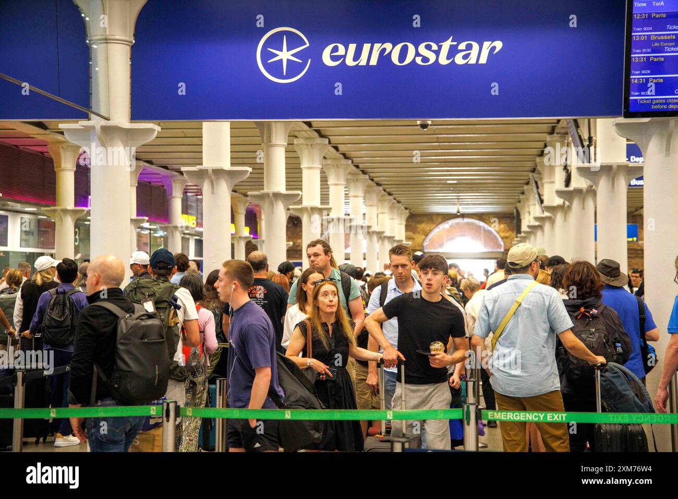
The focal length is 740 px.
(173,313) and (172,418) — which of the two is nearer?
(172,418)

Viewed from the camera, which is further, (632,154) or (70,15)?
(632,154)

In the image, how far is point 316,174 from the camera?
73.6 feet

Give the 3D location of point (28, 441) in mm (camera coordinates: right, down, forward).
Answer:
(-3622, 2248, 8664)

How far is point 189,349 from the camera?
7.63 m

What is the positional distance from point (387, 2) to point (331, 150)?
1713cm

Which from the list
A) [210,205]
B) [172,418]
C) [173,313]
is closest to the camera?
[172,418]

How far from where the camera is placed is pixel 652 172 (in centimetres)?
750

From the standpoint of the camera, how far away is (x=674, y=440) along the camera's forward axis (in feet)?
19.8

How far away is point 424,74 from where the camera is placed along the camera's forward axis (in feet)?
24.4

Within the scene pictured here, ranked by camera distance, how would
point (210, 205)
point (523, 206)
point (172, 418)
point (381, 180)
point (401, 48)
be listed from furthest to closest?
1. point (523, 206)
2. point (381, 180)
3. point (210, 205)
4. point (401, 48)
5. point (172, 418)

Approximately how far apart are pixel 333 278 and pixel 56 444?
382 centimetres

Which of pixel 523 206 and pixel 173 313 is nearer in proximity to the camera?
pixel 173 313

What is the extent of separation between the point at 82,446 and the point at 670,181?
6.91m

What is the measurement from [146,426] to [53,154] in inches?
734

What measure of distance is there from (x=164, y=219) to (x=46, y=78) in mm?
26393

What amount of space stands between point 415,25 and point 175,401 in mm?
4558

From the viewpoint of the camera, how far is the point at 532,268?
5.54 meters

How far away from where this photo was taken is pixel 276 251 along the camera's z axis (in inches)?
699

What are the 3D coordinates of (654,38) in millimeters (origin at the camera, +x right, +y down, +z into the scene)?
(2939, -1961, 6902)

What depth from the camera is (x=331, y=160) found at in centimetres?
2602

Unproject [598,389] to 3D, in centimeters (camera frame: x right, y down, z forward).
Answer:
(193, 104, 552)

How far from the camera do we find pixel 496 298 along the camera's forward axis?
17.6 ft
